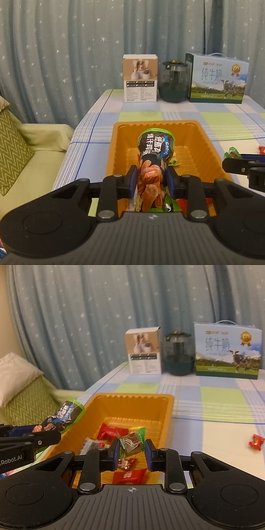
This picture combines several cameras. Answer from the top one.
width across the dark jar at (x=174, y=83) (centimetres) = 10
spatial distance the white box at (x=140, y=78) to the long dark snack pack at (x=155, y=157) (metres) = 0.50
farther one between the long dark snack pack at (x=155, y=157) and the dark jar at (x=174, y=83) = dark jar
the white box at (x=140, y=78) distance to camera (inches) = 23
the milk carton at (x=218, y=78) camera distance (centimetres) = 61
